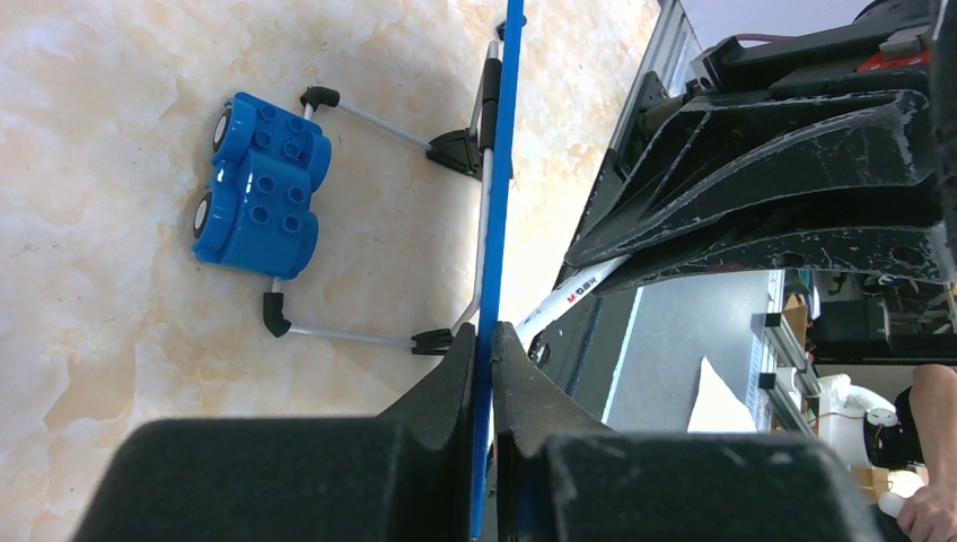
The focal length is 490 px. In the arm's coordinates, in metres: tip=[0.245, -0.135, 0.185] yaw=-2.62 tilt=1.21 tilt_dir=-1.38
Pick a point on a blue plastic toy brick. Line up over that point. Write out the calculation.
Blue plastic toy brick: pixel (254, 225)
Where the gripper would land: (282, 353)
Gap right in the picture ~ -0.035 m
Gap up in the picture ~ 0.058 m
Picture right, in the arm's axes = (cos(yaw), sin(yaw)) = (cos(-2.62), sin(-2.62)) = (-0.867, -0.498)
Picture up, in the arm's axes = (-sin(yaw), cos(yaw)) = (0.498, -0.867)
Move = gap right * picture right + gap up * picture up = -0.035 * (-0.867, -0.498) + 0.058 * (0.498, -0.867) = (0.059, -0.033) m
Goal = tip + move = (0.245, -0.135) + (0.059, -0.033) = (0.304, -0.168) m
Distance to move = sqrt(0.059**2 + (-0.033)**2) = 0.068 m
Lined up to begin with (within 0.02 m)? 0.068 >= 0.02, so no
